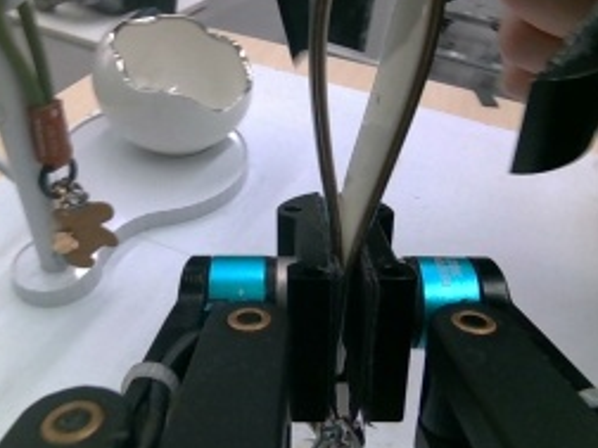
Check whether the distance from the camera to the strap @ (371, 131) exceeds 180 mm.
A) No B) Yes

A

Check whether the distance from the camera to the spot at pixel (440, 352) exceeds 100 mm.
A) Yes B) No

B

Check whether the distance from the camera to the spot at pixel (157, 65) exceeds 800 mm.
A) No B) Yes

A

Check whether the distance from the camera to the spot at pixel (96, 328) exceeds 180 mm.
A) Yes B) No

A

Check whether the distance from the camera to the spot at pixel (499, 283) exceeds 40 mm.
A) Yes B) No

A

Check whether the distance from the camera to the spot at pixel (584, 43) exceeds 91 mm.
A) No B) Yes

B

